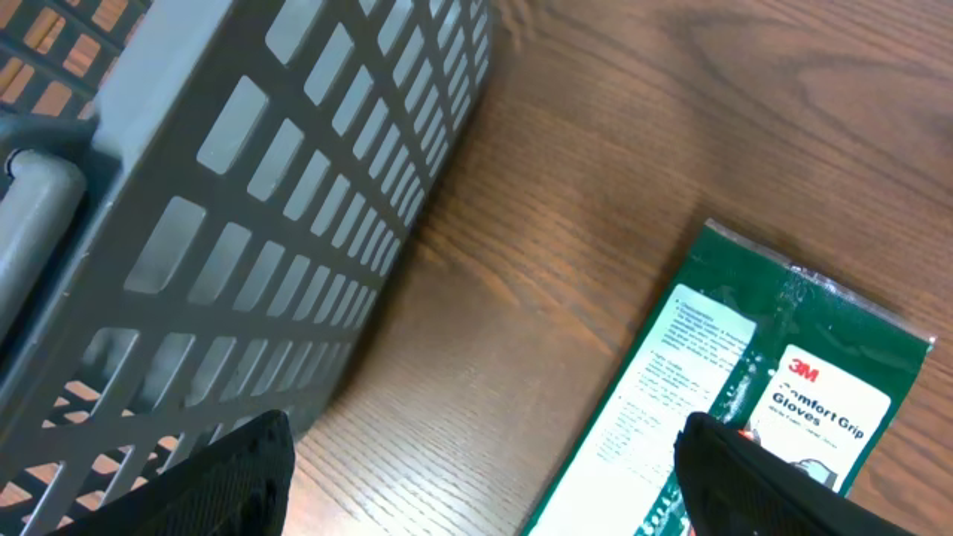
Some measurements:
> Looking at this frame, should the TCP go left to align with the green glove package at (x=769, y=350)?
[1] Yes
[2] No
[2] No
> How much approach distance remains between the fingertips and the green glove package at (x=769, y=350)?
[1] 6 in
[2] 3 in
[1] 6 in
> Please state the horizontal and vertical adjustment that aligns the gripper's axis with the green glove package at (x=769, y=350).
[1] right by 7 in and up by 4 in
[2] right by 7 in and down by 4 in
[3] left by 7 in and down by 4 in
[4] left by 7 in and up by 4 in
[2] right by 7 in and down by 4 in
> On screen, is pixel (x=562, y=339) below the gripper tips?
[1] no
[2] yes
[1] no
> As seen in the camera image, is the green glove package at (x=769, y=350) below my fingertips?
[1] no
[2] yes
[1] no
